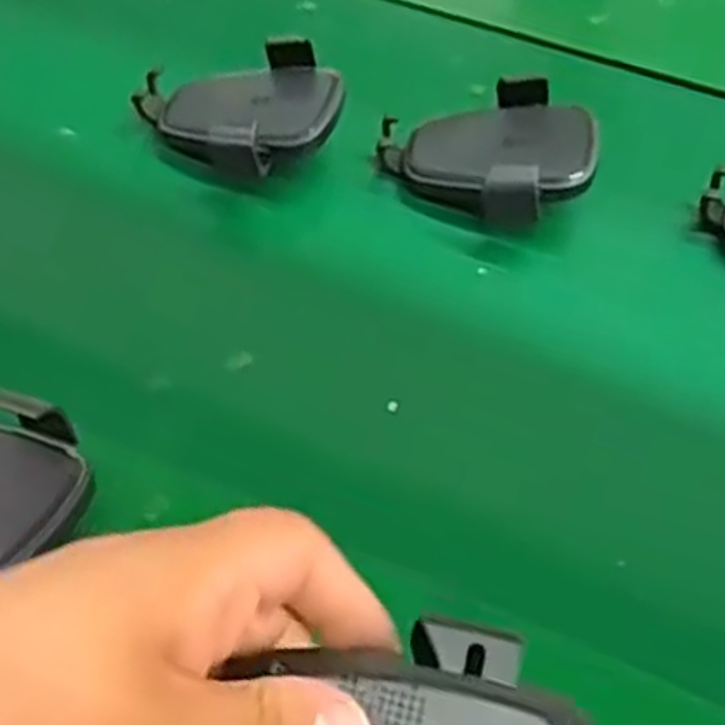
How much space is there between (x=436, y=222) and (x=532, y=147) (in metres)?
0.064

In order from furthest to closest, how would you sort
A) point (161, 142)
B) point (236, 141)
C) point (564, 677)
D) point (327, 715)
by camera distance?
point (161, 142)
point (236, 141)
point (564, 677)
point (327, 715)

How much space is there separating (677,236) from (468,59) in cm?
18.2

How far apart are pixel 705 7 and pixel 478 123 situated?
25.1 cm

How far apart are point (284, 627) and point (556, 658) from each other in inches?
8.77

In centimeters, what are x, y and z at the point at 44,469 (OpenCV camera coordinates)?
(-12.2, 4.1, 38.4)

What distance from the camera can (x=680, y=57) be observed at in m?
0.664

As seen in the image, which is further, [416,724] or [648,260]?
[648,260]

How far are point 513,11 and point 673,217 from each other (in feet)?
0.667

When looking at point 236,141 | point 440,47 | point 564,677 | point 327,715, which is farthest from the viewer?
point 440,47

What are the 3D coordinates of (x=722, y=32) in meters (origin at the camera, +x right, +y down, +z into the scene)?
(0.241, -0.222, 0.691)

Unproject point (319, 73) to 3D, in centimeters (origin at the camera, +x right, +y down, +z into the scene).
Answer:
(-2.5, -16.6, 57.8)

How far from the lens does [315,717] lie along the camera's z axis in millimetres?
243

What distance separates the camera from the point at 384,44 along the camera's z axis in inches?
25.85

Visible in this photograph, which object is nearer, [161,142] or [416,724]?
[416,724]

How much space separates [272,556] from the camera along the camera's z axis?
254mm

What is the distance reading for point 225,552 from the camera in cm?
24.0

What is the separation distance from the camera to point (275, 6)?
683 mm

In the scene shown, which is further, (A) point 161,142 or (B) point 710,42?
(B) point 710,42

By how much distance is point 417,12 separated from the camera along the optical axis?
0.687m

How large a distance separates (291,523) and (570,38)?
1.648 feet

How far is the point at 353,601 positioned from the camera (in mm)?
278

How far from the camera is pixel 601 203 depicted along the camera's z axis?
58.2 centimetres
